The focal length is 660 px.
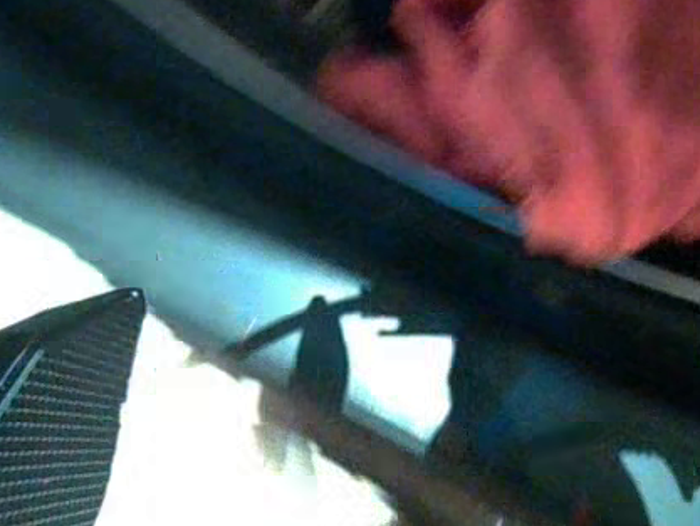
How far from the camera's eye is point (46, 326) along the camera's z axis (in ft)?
0.266

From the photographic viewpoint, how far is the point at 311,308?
0.210 metres

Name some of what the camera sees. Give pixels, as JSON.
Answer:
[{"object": "coral red garment", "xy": [672, 31]}]

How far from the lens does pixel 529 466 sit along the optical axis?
0.199 meters

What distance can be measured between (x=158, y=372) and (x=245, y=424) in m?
0.032

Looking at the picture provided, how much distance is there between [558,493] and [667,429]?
37 millimetres

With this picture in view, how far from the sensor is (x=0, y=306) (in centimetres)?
21.1

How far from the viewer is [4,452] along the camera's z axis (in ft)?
0.226

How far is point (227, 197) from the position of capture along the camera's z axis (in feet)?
0.685

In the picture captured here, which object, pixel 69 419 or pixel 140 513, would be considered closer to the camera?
pixel 69 419

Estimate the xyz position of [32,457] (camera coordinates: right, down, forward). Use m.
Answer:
(-0.035, 0.022, 0.075)

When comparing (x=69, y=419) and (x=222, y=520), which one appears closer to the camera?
(x=69, y=419)

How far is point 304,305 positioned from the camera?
8.24 inches

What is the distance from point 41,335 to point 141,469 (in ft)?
0.439

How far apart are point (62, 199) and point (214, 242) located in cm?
4.9

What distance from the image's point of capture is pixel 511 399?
204mm

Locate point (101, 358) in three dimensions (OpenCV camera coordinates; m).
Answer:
(-0.034, 0.013, 0.093)
